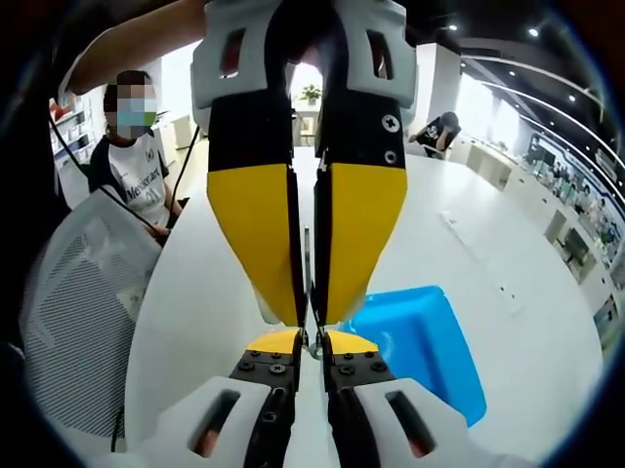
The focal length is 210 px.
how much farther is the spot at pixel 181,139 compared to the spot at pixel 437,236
~273.1 centimeters
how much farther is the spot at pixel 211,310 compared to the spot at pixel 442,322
~3.7 centimeters
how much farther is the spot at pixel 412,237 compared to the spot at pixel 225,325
~14.2 centimeters
